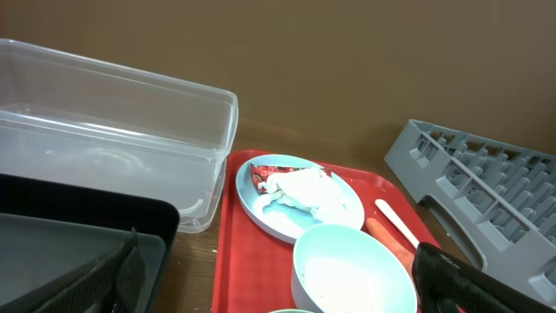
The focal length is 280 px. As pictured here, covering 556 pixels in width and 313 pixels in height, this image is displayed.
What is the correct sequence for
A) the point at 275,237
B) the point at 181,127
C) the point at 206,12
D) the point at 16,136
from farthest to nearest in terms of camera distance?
the point at 206,12, the point at 181,127, the point at 275,237, the point at 16,136

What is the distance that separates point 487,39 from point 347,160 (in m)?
0.349

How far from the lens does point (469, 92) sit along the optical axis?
0.588 meters

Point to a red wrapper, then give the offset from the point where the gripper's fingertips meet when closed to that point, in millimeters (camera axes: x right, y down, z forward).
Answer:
[264,172], offset (-20, -11, 323)

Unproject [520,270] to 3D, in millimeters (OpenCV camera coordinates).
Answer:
(281, 131, 323)

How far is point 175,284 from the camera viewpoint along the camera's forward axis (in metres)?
0.253

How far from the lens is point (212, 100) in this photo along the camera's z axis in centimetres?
40.7

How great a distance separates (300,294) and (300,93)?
0.420 meters

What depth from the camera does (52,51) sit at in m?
0.365

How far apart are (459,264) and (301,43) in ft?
1.681

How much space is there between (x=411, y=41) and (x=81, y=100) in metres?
0.565

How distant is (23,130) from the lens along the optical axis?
23.4cm

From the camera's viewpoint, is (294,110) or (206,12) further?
(294,110)

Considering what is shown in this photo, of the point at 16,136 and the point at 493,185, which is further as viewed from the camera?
the point at 493,185

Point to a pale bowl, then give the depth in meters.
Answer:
(353,274), 0.294 meters

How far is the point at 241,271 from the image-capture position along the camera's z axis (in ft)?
0.927

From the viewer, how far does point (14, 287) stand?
8.42 inches

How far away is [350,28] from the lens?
0.515 metres

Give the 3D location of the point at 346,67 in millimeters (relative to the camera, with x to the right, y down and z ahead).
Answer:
(132, -176, 551)
